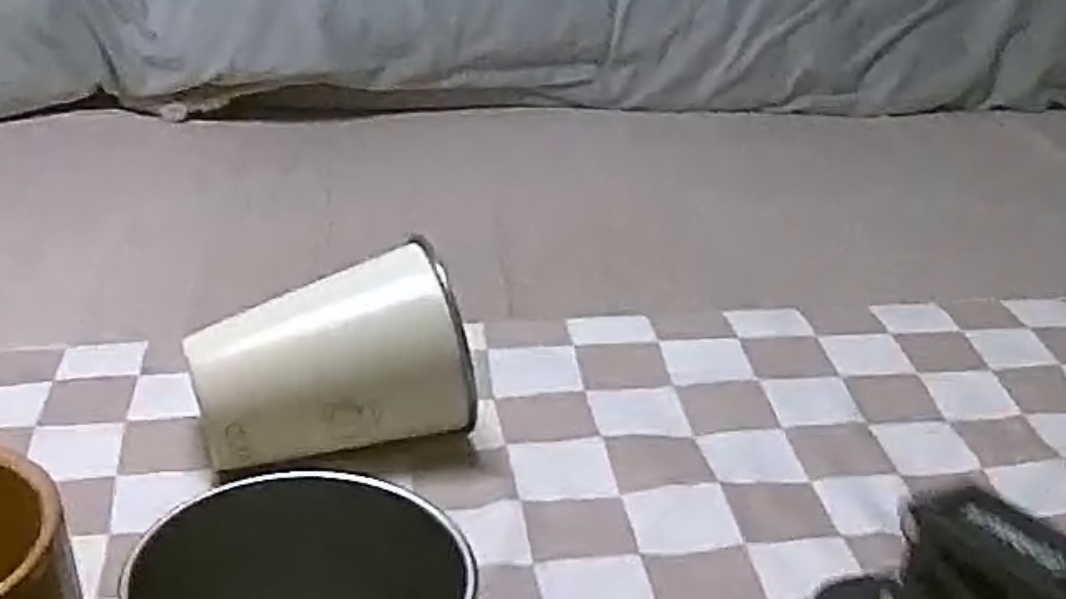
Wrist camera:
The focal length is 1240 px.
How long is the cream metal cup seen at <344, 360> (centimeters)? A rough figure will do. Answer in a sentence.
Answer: In real life, the cream metal cup seen at <344, 360> is about 11 cm long.
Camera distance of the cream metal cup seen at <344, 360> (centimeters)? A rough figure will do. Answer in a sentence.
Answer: The camera sees the cream metal cup seen at <344, 360> at a depth of 46 cm.
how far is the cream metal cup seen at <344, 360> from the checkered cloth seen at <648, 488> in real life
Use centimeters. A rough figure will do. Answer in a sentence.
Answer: The checkered cloth seen at <648, 488> and the cream metal cup seen at <344, 360> sit about 13 cm from each other.
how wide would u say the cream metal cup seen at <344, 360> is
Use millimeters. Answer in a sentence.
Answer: To fit around the cream metal cup seen at <344, 360>, the fingers should spread 66 mm.
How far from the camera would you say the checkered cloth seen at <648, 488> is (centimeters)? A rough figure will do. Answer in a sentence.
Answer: Seen from the camera, the checkered cloth seen at <648, 488> lies at a depth of 49 cm.
